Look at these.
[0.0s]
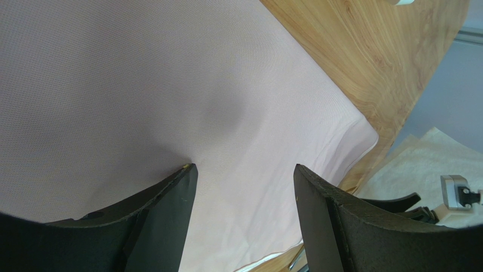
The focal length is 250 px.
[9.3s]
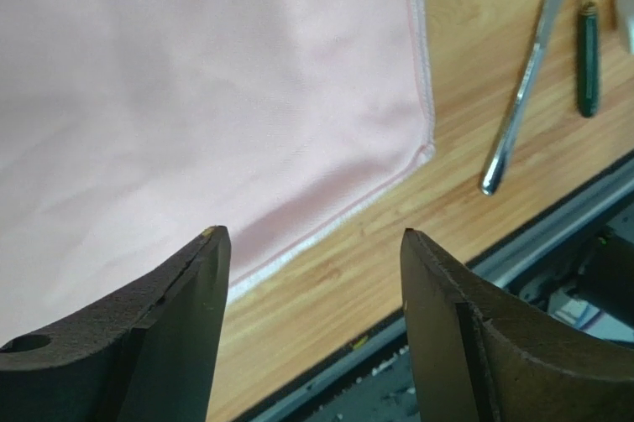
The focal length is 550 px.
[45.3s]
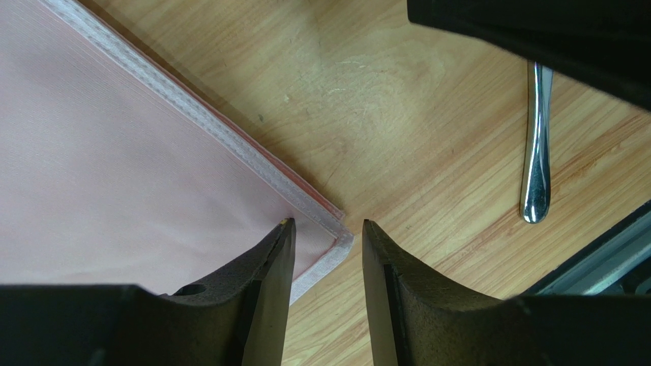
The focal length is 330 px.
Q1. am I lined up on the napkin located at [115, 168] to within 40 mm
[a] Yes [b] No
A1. [b]

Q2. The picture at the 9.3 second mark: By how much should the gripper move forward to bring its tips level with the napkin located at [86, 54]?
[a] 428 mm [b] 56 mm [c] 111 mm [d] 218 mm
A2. [b]

